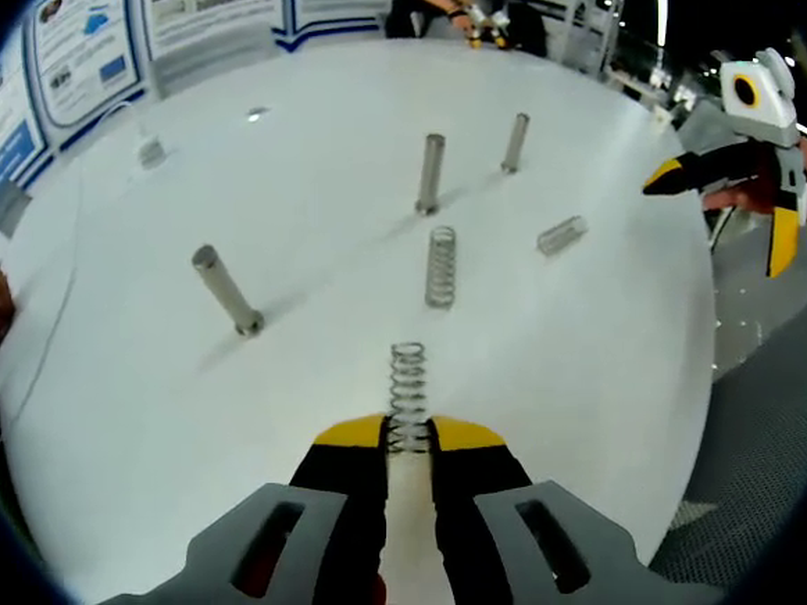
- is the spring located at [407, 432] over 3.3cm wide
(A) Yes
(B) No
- B
